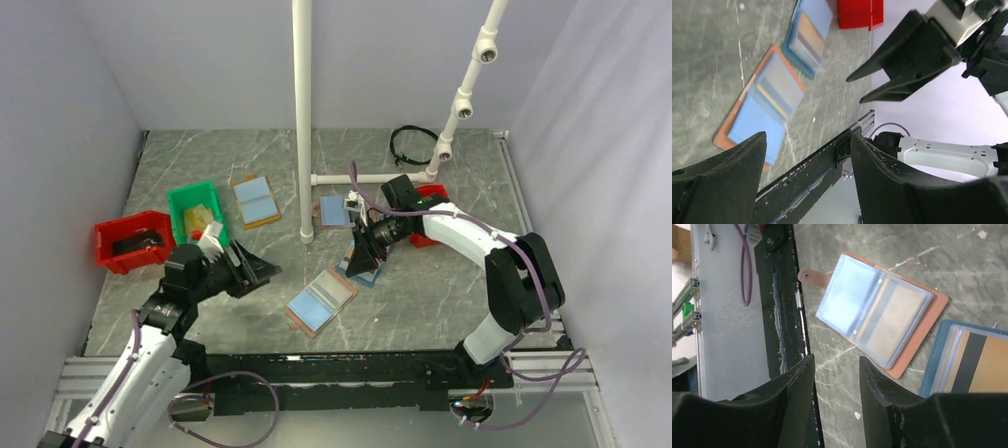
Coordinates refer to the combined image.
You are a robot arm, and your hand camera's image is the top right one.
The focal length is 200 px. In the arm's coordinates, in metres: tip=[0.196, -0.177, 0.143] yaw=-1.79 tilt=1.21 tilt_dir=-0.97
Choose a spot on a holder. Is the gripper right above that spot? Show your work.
Holder: at (763, 105)
Going straight down, the gripper lands at: (701, 120)
Error right in the image ≈ 0.081 m
Error up in the image ≈ 0.011 m
Image right, in the arm's axes = (cos(yaw), sin(yaw)) = (cos(-1.79), sin(-1.79)) = (-0.217, -0.976)
Image up, in the arm's axes = (-sin(yaw), cos(yaw)) = (0.976, -0.217)
Move = error right × image right + error up × image up = 0.081 × (-0.217, -0.976) + 0.011 × (0.976, -0.217) = (-0.007, -0.081) m
New position = tip + move = (0.196, -0.177) + (-0.007, -0.081) = (0.189, -0.258) m
Length of the move = √((-0.007)² + (-0.081)²) = 0.081 m
Lined up (within 0.02 m)? 0.081 ≥ 0.02, so no
